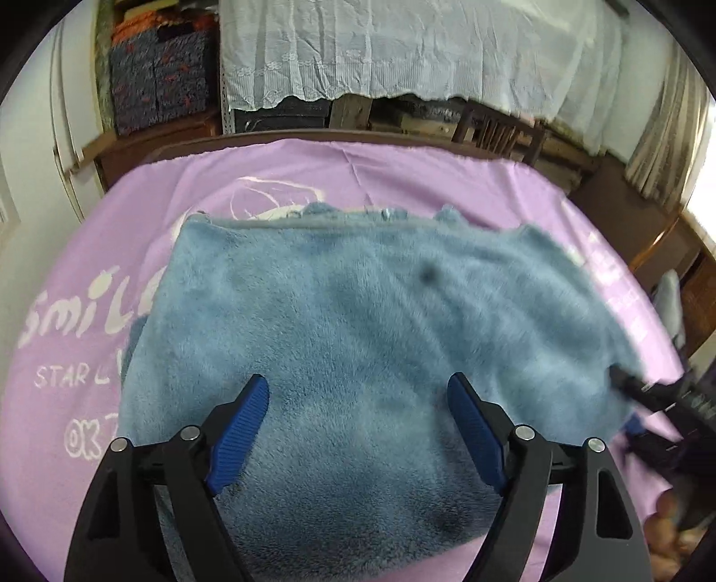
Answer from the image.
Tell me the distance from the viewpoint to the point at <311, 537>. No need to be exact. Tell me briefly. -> The point at <311, 537> sits about 3 in away.
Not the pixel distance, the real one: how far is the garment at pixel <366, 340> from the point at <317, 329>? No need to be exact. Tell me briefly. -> About 1 in, straight-line.
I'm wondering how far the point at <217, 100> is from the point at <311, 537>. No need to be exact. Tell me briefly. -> Approximately 52 in.
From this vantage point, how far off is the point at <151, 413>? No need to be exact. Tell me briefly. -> I'd say 4 in.
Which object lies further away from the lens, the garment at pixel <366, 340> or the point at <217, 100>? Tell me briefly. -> The point at <217, 100> lies farther out.
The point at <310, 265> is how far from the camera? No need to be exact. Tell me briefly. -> 6 in.
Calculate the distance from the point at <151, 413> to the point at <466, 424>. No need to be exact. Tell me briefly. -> ~5 in
